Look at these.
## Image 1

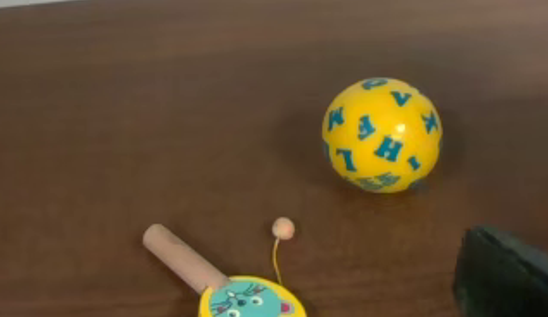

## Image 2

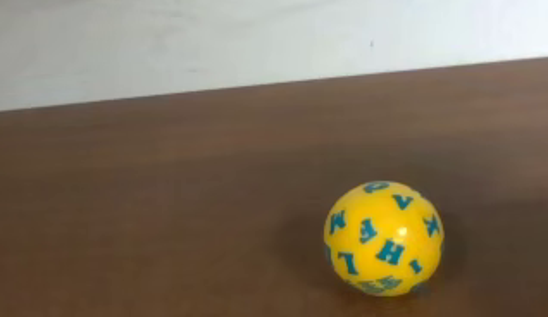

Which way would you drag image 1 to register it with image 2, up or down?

down

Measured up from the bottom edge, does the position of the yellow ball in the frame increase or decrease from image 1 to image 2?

decrease

